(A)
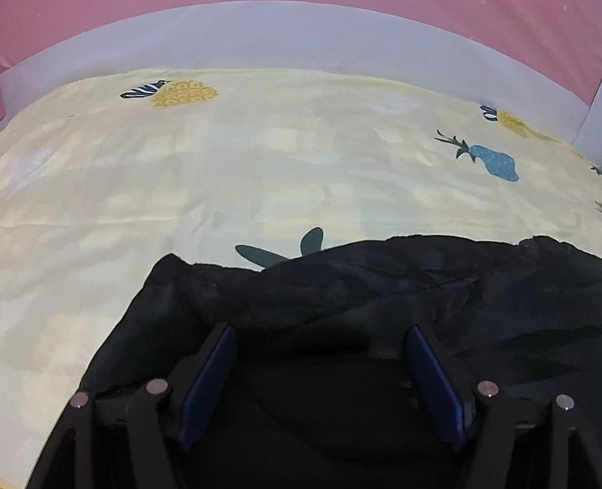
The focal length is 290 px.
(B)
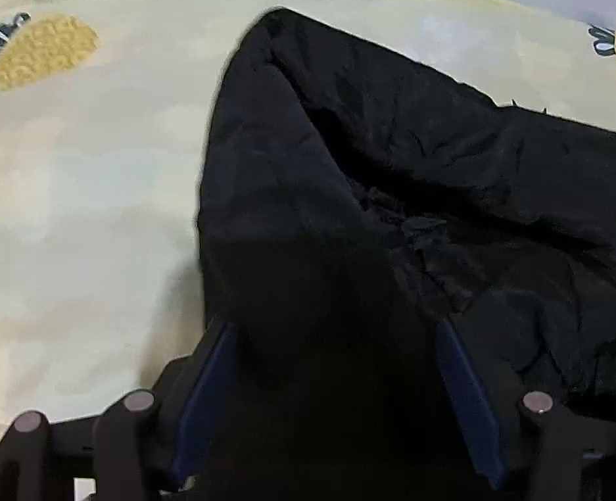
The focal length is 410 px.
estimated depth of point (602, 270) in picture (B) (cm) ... 13.9
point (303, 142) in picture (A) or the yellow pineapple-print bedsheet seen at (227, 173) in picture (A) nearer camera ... yellow pineapple-print bedsheet seen at (227, 173) in picture (A)
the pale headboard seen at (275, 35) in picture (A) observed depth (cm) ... 44.9
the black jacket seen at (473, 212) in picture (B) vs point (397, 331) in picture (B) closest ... point (397, 331) in picture (B)
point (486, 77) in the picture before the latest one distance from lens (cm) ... 49.6
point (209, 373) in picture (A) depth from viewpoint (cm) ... 8.7
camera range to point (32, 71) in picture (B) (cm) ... 26.3
